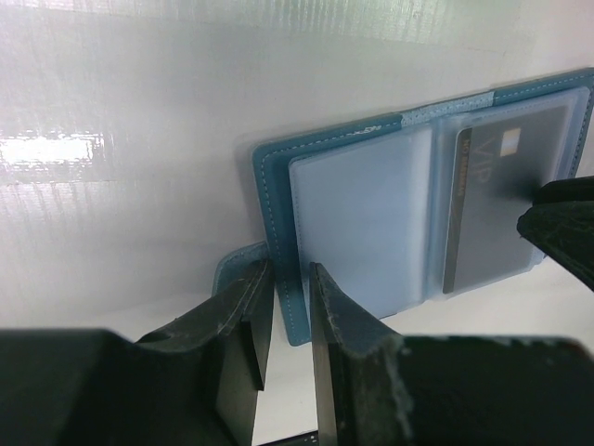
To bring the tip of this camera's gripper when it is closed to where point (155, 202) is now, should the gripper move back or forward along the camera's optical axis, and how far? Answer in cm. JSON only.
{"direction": "back", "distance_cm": 2.5}

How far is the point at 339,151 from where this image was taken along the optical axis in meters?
0.13

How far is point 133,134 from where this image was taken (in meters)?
0.11

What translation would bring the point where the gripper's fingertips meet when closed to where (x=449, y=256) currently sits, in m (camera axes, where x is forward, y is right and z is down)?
(0.021, 0.075, -0.002)

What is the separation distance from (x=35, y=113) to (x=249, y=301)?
81mm

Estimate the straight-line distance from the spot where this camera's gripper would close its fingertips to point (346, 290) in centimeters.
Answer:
3.1

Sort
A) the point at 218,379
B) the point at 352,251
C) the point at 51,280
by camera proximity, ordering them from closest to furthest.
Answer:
the point at 218,379, the point at 51,280, the point at 352,251

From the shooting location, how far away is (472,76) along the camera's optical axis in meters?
0.14

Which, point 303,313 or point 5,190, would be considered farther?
point 303,313

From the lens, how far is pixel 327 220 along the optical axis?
14.2 centimetres

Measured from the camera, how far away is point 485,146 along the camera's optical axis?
0.14 metres

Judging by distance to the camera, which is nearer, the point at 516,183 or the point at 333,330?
the point at 333,330

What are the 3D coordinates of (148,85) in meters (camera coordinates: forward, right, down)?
(0.107, -0.046, -0.042)

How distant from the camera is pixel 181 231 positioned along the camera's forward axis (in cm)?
13.2

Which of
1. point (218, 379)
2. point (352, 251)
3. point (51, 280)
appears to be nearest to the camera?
point (218, 379)

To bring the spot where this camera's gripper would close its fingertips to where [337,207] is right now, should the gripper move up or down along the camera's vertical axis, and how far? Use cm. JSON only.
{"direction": "up", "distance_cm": 2.3}

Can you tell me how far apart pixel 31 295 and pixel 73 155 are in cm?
5.5

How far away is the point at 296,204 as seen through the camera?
0.440 ft

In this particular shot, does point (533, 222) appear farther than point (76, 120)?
Yes

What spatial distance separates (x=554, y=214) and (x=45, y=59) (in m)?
0.17

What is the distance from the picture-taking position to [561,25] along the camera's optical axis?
0.459 ft

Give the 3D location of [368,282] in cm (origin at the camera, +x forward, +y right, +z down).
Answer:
(16.6, 3.1, 2.5)

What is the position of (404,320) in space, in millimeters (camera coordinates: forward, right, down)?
(198, 56, 51)

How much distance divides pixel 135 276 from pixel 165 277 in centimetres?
1.1

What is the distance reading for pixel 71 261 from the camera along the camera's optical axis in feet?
0.41

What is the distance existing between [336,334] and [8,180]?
107 mm
